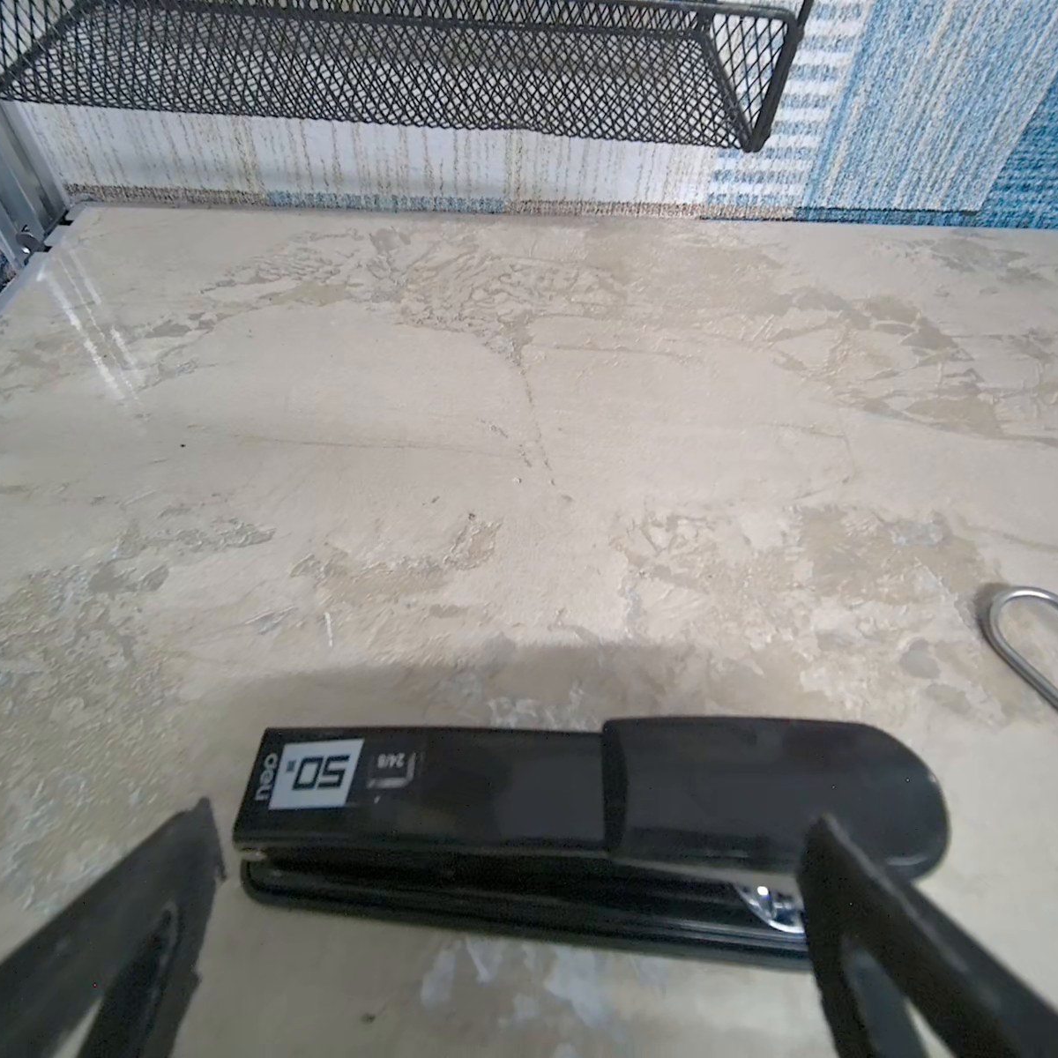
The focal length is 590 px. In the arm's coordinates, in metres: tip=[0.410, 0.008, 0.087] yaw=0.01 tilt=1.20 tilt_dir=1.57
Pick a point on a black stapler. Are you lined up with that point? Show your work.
Black stapler: at (575, 805)
Where the gripper would land if lowered vertically: (494, 930)
Gap right in the image ≈ 0.015 m
Gap up in the image ≈ 0.013 m
Image right, in the arm's axes = (cos(yaw), sin(yaw)) = (cos(0.01), sin(0.01)) = (1.000, 0.010)
Image up, in the arm's axes = (-sin(yaw), cos(yaw)) = (-0.010, 1.000)
Move = gap right * image right + gap up * image up = 0.015 * (1.000, 0.010) + 0.013 * (-0.010, 1.000) = (0.015, 0.013) m
Target = tip + move = (0.410, 0.008) + (0.015, 0.013) = (0.425, 0.021) m
Distance to move = sqrt(0.015^2 + 0.013^2) = 0.01985 m
Lined up (within 0.02 m)? 0.01985 < 0.02, so yes
